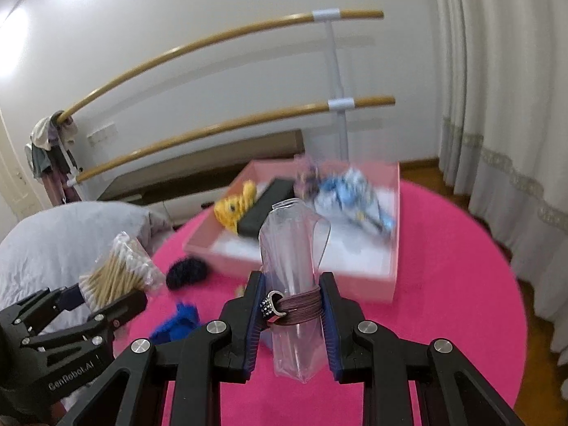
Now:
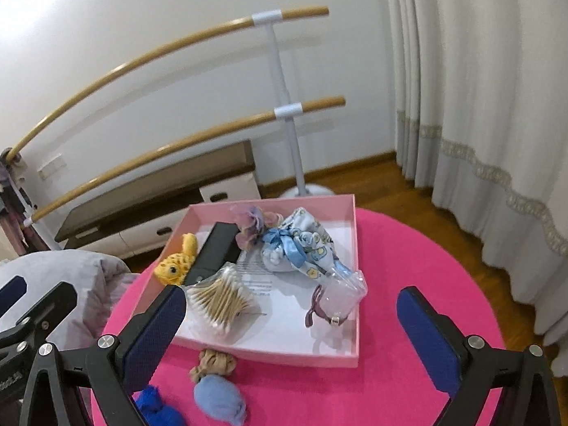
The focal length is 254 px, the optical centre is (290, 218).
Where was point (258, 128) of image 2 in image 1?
[310, 119]
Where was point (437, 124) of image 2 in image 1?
[479, 133]
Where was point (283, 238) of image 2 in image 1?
[338, 185]
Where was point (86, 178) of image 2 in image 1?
[135, 147]
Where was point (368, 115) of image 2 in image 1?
[415, 119]
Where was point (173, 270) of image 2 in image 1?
[232, 208]
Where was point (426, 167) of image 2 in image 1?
[466, 174]
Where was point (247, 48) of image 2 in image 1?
[304, 41]
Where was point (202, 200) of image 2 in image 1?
hidden
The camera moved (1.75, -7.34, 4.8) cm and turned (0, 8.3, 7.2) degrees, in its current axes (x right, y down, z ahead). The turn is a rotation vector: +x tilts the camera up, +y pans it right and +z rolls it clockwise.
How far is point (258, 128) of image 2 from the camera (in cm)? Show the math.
In image 1: (310, 119)
Lens distortion: small
Without the rotation = (310, 119) rotated by (0, -8.3, -7.2) degrees = (261, 119)
Disparity in y = 119 − 128 = -9 px, too small to triangulate
Depth by eye ≈ 142.0 cm
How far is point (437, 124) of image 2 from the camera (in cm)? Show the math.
In image 1: (479, 133)
Lens distortion: too large to triangulate
Depth by eye ≈ 107.3 cm
